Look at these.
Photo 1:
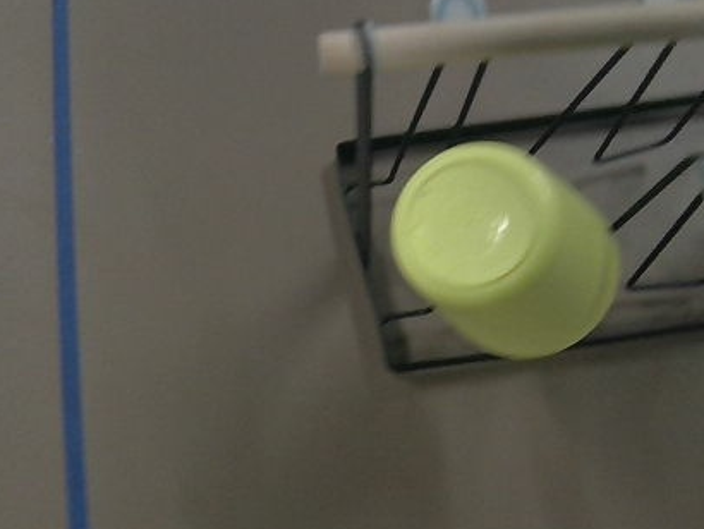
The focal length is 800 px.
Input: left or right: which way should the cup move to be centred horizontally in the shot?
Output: left
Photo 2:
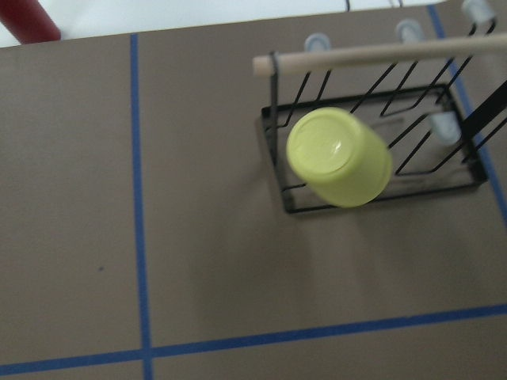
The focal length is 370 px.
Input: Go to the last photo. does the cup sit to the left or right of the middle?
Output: right
